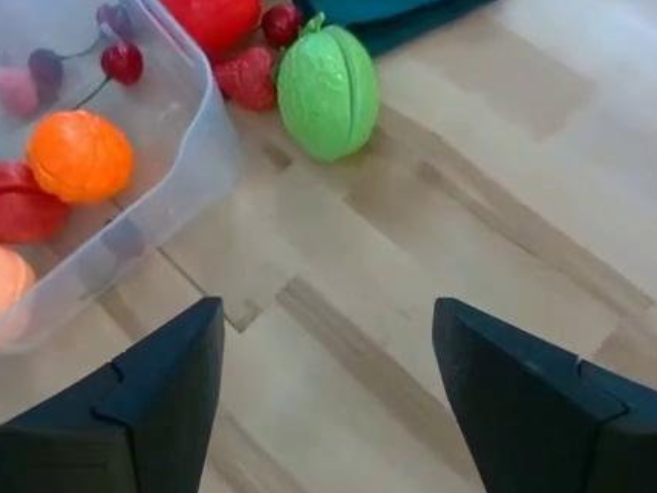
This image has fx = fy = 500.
Prompt: If the wrist rolled 180 degrees so the camera is upside down, would the orange ball @ (80,150) show up to the right or left of the round lime-green toy fruit @ (325,77)?
Response: Right

Prompt: Swiping on a touchscreen showing this image from the round lime-green toy fruit @ (325,77) straight over to the orange ball @ (80,150), would the swipe go right or left?
Response: Left

